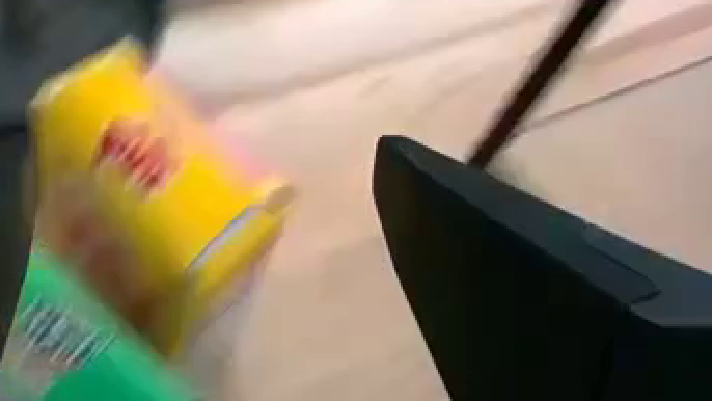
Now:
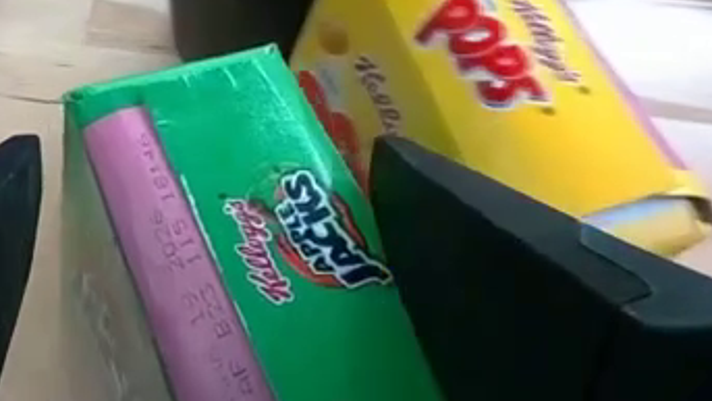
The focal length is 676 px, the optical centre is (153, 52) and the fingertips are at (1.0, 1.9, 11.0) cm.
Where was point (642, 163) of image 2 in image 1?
[227, 201]
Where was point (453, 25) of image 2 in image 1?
[114, 147]
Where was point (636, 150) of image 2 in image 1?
[230, 188]
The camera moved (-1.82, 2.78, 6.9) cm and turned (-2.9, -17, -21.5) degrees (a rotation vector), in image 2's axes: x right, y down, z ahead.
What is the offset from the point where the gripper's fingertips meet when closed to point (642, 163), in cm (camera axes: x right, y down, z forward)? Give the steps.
Match in image 1: (227, 201)
Lens distortion: small
Without the rotation = (227, 201) rotated by (2.9, 17, 21.5) degrees = (377, 231)
Disparity in x = 377 - 642 = -265 px
Pixels from centre = 377 - 153 = 224 px
Depth = (focal length × move right - pixels from centre × move ahead) / disparity = (676 × (-1.82) - 224 × 6.9) / (-265) = (-1230.32 - 1545.6) / (-265) = -2775.92 / (-265) = 10.5 cm
Right of the camera = (x - centre x) × depth / focal length = (642 - 153) × 10.5 / 676 = 7.6 cm
Down from the camera = (y - centre y) × depth / focal length = (163 - 52) × 10.5 / 676 = 1.7 cm
Offset = (right, down, depth) - fingertips = (7.6, 1.7, 10.5) - (1.0, 1.9, 11.0) = (6.6, -0.2, -0.5) cm
If I closed now, would that point be between the fingertips? no
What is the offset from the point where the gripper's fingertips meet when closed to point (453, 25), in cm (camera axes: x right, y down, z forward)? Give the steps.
Match in image 1: (114, 147)
Lens distortion: small
Without the rotation = (114, 147) rotated by (2.9, 17, 21.5) degrees = (286, 131)
Disparity in x = 286 - 453 = -167 px
Pixels from centre = 286 - 153 = 133 px
Depth = (focal length × move right - pixels from centre × move ahead) / disparity = (676 × (-1.82) - 133 × 6.9) / (-167) = (-1230.32 - 917.7) / (-167) = -2148.02 / (-167) = 12.9 cm
Right of the camera = (x - centre x) × depth / focal length = (453 - 153) × 12.9 / 676 = 5.7 cm
Down from the camera = (y - centre y) × depth / focal length = (25 - 52) × 12.9 / 676 = -0.5 cm
Offset = (right, down, depth) - fingertips = (5.7, -0.5, 12.9) - (1.0, 1.9, 11.0) = (4.7, -2.4, 1.9) cm
If I closed now, would that point be between the fingertips? no
